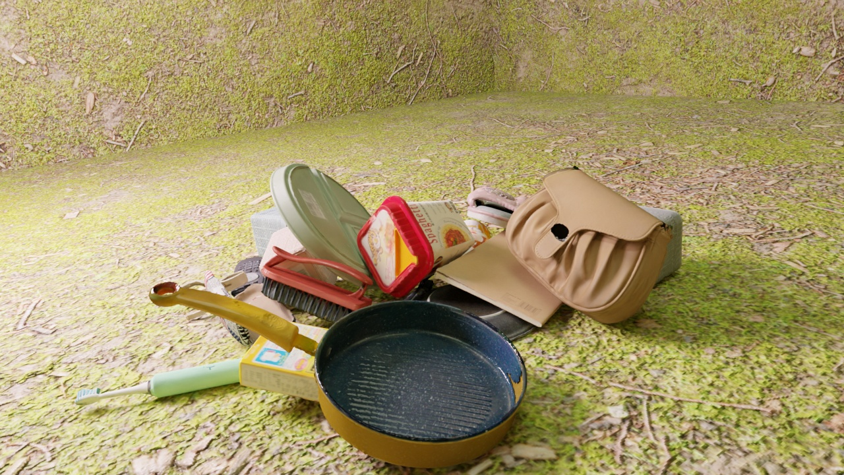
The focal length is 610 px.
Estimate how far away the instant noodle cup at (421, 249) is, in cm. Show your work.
Edge pixels: (367, 267), (453, 204)
True span across the view ≈ 14.7 cm
Span in the image = √((453 − 367)² + (267 − 204)²) = 107 px
Depth = focal length × true span ÷ span in the image = 610 × 14.7 ÷ 107 = 83.8 cm
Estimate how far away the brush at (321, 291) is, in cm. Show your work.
Edge pixels: (263, 264), (371, 303)
True span across the view ≈ 14.7 cm
Span in the image = √((371 − 263)² + (303 − 264)²) = 115 px
Depth = focal length × true span ÷ span in the image = 610 × 14.7 ÷ 115 = 78.0 cm
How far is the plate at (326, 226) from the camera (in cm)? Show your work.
Edge pixels: (275, 170), (369, 273)
True span across the view ≈ 20.5 cm
Span in the image = √((369 − 275)² + (273 − 170)²) = 139 px
Depth = focal length × true span ÷ span in the image = 610 × 20.5 ÷ 139 = 90.0 cm
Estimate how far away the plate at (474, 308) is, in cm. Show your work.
Edge pixels: (433, 289), (526, 334)
True span across the view ≈ 13.3 cm
Span in the image = √((526 − 433)² + (334 − 289)²) = 103 px
Depth = focal length × true span ÷ span in the image = 610 × 13.3 ÷ 103 = 78.8 cm
